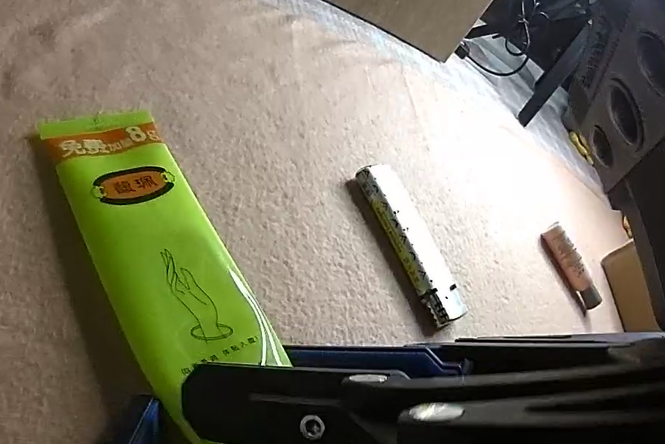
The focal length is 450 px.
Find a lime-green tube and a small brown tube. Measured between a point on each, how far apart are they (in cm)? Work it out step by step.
Lime-green tube: pixel (165, 279), depth ~ 11.9 cm
Small brown tube: pixel (569, 264), depth ~ 27.7 cm
Gap across the image ~ 24.9 cm
Depth gap = 27.7 - 11.9 = 15.8 cm
Total distance = sqrt(gap across the image**2 + depth gap**2) = sqrt(24.9**2 + 15.8**2) = 29.5 cm
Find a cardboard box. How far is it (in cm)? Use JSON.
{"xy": [633, 286], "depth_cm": 32.3}
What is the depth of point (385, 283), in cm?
17.6
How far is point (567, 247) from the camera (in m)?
0.276
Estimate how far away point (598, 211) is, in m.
0.414
